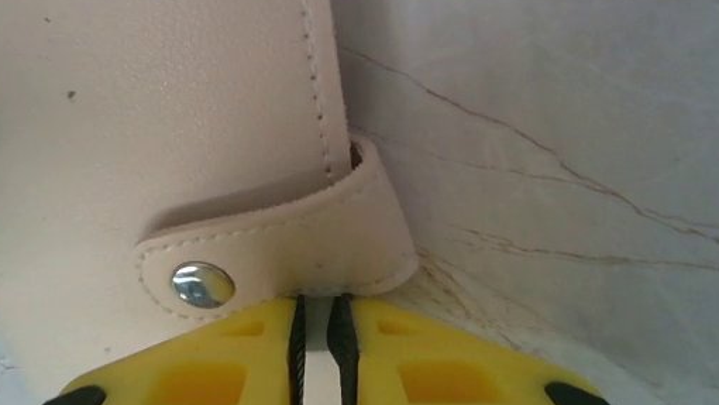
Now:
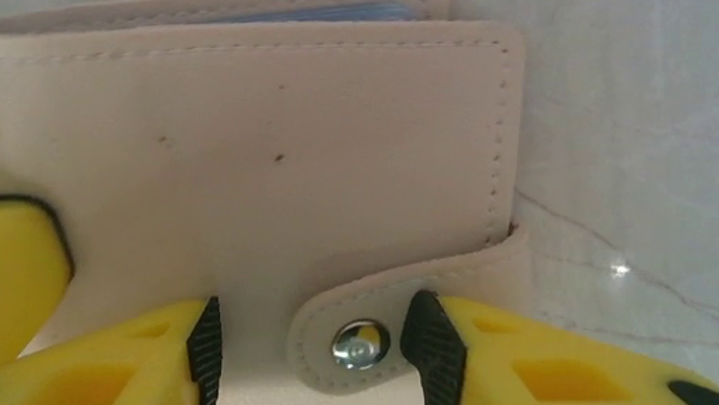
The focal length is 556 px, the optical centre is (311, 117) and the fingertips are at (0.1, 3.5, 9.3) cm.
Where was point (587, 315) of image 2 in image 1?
[525, 233]
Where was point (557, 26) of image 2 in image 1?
out of view
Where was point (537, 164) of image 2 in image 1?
[441, 52]
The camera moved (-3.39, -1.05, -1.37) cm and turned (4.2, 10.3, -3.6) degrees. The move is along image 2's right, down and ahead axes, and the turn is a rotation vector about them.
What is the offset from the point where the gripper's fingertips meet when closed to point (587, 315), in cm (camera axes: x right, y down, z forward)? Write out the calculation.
Match in image 1: (525, 233)
Lens distortion: small
Without the rotation = (525, 233) rotated by (-4.2, -10.3, 3.6) degrees = (411, 279)
Shift in x = 411 − 587 = -176 px
Pixels from centre = 411 − 311 = 100 px
Depth = (focal length × move right − pixels from centre × move ahead) ÷ shift = (556 × (-3.39) − 100 × (-1.37)) ÷ (-176) = (-1884.84 − (-137)) ÷ (-176) = -1747.84 ÷ (-176) = 9.9 cm
Right of the camera = (x − centre x) × depth ÷ focal length = (587 − 311) × 9.9 ÷ 556 = 4.9 cm
Down from the camera = (y − centre y) × depth ÷ focal length = (315 − 117) × 9.9 ÷ 556 = 3.5 cm
Offset = (right, down, depth) − fingertips = (4.9, 3.5, 9.9) − (0.1, 3.5, 9.3) = (4.8, 0.0, 0.6) cm
Between the fingers? maybe
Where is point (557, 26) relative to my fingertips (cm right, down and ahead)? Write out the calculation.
Match in image 1: out of view, so can't triangulate
Depth ≈ 8.7 cm
Right of the camera = (x − centre x) × depth ÷ focal length = (557 − 311) × 8.7 ÷ 556 = 3.8 cm
Down from the camera = (y − centre y) × depth ÷ focal length = (26 − 117) × 8.7 ÷ 556 = -1.4 cm
Offset = (right, down, depth) − fingertips = (3.8, -1.4, 8.7) − (0.1, 3.5, 9.3) = (3.7, -4.9, -0.6) cm
Between the fingers? no
